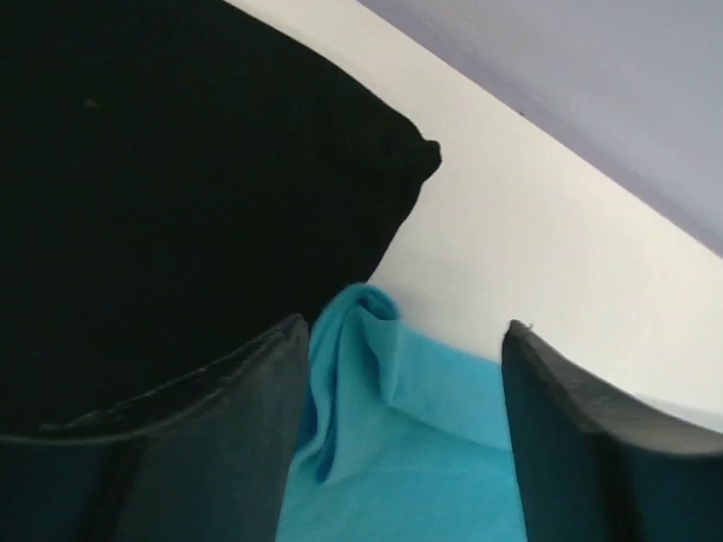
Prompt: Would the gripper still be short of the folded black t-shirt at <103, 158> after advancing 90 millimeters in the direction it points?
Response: nope

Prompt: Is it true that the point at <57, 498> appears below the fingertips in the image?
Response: Yep.

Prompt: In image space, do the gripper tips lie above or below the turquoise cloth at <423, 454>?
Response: In the image, the gripper tips are above the turquoise cloth at <423, 454>.

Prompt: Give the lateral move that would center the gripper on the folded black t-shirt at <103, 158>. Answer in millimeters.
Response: That's 98 millimeters left.

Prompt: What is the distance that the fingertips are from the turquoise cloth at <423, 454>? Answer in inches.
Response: That's about 4.7 inches.

